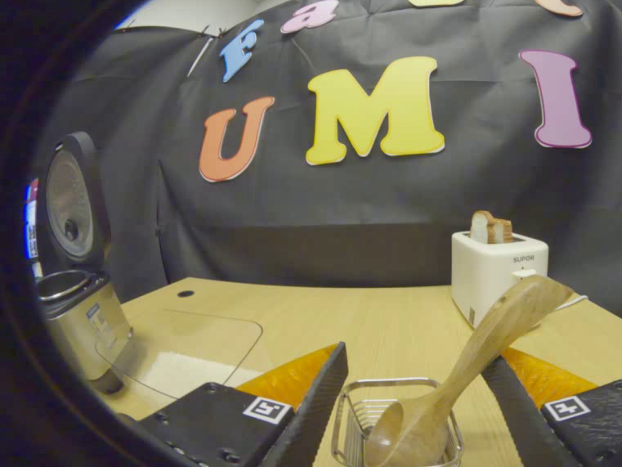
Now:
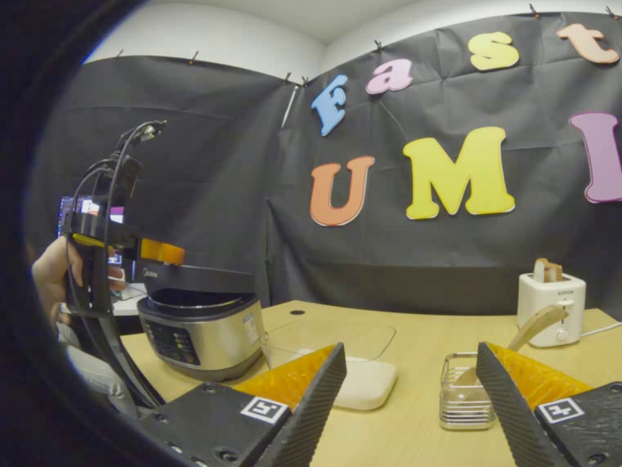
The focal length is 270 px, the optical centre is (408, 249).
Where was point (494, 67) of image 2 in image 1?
[433, 4]
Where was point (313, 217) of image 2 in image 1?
[201, 172]
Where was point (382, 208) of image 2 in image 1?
[279, 155]
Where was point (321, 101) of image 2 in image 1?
[231, 48]
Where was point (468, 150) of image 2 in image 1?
[388, 80]
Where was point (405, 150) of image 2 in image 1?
[311, 84]
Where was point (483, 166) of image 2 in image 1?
[405, 97]
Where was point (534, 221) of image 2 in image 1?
[469, 165]
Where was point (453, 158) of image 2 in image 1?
[368, 89]
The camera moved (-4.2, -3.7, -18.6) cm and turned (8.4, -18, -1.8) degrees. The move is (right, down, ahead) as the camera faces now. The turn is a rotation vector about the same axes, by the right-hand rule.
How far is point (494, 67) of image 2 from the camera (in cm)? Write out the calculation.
In image 1: (433, 4)
Lens distortion: too large to triangulate
Estimated depth: about 75.7 cm
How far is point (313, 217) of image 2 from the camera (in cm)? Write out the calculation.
In image 1: (201, 172)
Lens distortion: too large to triangulate
Estimated depth: about 113.1 cm
